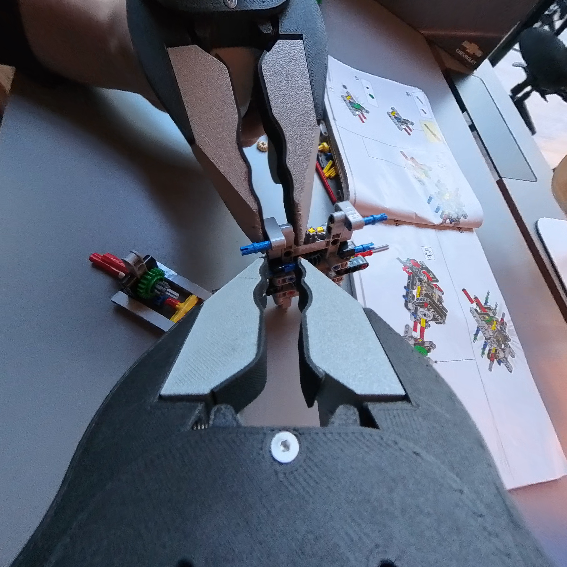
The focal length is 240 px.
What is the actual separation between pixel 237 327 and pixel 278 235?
62 millimetres

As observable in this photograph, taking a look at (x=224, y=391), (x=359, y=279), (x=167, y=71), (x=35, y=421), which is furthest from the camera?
(x=359, y=279)

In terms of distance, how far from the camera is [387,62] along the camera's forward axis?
39.3 centimetres

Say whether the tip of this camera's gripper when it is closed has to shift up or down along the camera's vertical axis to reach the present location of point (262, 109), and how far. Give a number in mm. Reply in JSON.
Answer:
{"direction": "up", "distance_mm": 79}

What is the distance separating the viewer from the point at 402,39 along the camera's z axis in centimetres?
43.6

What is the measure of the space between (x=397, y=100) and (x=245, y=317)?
43.5 cm

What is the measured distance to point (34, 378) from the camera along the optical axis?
0.145 metres

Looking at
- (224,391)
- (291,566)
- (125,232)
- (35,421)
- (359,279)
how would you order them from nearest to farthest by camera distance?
(291,566) → (224,391) → (35,421) → (125,232) → (359,279)

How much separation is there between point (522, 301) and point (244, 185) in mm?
361

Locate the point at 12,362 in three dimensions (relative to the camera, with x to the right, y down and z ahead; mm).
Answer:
(-165, 48, 145)

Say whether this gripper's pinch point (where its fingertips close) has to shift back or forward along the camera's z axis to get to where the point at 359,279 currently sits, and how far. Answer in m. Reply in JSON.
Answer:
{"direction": "forward", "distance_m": 0.077}

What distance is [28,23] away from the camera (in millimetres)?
172

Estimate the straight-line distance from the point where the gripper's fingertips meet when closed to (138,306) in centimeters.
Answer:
10.4

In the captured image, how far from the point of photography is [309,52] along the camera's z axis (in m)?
0.122

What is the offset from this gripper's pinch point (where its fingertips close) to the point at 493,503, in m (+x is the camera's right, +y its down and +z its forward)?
(0.041, 0.056, -0.107)

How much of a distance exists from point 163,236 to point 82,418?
13.4 centimetres

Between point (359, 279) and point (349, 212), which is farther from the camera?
point (359, 279)

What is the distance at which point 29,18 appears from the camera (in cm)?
17.1

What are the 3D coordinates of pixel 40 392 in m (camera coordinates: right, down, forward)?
(-0.147, 0.066, 0.144)

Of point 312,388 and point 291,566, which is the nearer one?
point 291,566

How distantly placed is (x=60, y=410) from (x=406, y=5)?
2.504ft

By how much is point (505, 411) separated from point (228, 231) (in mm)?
311

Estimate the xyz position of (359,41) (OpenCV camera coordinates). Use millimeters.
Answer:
(125, -396, 389)

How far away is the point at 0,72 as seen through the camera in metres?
0.640

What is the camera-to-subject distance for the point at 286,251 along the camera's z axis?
147 millimetres

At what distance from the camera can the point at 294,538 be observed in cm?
3.9

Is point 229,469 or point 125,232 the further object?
point 125,232
